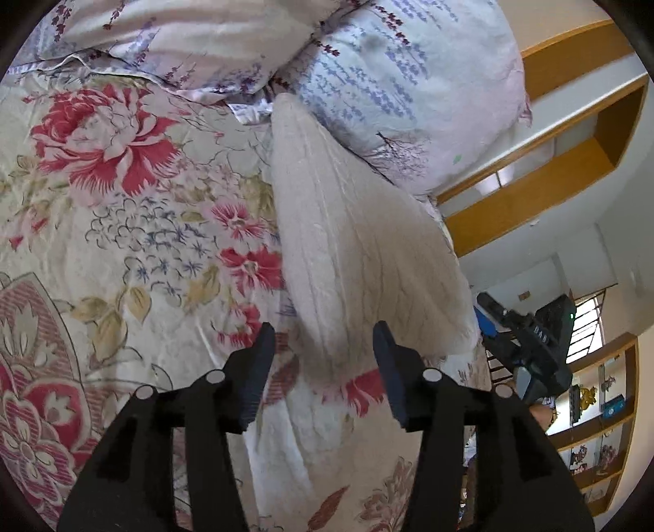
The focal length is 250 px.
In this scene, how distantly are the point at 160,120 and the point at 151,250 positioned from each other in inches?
4.25

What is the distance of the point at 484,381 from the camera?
16.91 inches

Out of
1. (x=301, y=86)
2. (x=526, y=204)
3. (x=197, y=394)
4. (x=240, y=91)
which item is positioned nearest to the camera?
(x=197, y=394)

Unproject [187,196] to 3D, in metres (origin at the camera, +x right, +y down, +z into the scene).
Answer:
(-0.082, -0.043, 0.129)

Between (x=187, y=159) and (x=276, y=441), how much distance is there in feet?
0.579

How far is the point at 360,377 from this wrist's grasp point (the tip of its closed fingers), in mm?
67

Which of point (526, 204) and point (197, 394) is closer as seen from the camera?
point (197, 394)

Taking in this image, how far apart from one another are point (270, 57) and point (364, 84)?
4.70 inches

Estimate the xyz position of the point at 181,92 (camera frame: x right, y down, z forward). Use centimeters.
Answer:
(-12.4, -15.1, 15.0)

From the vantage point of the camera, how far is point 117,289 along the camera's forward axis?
0.272 ft

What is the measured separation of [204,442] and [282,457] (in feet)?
0.254

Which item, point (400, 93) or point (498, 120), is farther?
point (498, 120)

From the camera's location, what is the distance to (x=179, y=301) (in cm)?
10.5

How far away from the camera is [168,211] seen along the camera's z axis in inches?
4.59

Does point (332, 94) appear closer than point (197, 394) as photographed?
No

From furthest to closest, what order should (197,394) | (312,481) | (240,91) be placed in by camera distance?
(240,91) > (312,481) > (197,394)

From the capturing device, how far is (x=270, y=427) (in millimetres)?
108

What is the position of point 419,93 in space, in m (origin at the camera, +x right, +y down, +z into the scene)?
(0.122, -0.225, 0.250)

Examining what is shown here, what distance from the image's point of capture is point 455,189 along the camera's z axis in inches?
28.54

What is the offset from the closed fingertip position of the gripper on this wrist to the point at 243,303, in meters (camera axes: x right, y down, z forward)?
(-0.045, -0.016, 0.002)

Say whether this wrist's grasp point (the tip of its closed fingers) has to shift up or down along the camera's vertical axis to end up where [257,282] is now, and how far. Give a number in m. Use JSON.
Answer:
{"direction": "up", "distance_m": 0.027}

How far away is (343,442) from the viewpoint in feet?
0.437

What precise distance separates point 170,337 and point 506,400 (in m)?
0.136

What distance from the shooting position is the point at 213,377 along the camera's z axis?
7.4cm

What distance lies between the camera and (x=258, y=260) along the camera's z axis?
0.502 feet

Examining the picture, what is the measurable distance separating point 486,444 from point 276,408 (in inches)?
4.00

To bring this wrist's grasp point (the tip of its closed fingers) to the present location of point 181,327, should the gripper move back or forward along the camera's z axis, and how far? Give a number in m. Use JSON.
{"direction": "back", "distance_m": 0.030}
